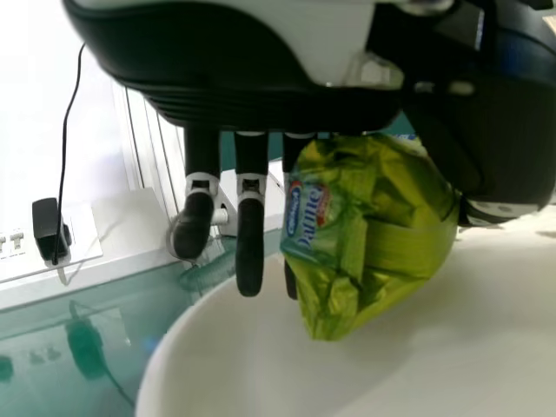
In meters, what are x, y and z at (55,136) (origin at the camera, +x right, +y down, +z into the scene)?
(-0.269, -0.076, 0.341)

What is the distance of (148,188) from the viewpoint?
1.231 feet

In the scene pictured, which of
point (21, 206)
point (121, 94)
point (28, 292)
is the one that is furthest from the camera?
point (121, 94)

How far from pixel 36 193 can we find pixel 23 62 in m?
0.170

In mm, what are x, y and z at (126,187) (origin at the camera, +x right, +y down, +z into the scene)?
(-187, -16, 378)

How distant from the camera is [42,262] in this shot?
0.263m

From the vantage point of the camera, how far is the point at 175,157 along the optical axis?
16.21 inches

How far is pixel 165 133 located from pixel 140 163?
51 millimetres

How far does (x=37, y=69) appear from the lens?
335mm

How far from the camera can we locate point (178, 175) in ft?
1.348

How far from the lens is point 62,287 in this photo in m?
0.266

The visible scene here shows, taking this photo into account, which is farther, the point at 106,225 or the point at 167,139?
the point at 167,139

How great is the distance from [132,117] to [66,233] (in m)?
0.175

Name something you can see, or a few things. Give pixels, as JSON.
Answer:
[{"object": "blue printed label", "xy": [306, 220]}]

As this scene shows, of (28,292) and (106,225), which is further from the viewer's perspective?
(106,225)

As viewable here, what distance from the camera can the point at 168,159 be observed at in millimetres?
406

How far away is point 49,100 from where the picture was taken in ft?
1.117

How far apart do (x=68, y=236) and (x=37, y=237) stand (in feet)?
0.133
